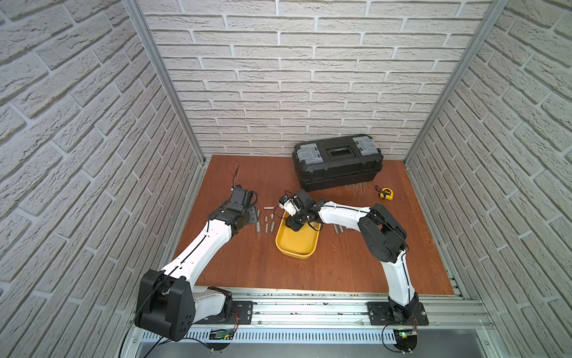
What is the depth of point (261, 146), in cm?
120.9
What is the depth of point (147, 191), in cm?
80.7
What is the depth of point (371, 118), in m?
1.07
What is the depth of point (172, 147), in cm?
98.1
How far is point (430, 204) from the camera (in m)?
1.06
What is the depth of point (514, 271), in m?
0.66
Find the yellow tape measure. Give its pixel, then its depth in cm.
(386, 193), 106.1 cm
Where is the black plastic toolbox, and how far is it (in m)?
(330, 163), 0.985 m
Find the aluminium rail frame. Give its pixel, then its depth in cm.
(305, 323), 74.6 cm
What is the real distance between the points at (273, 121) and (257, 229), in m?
0.53
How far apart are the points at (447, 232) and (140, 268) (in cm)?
125.0
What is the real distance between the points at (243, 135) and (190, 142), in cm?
28.0
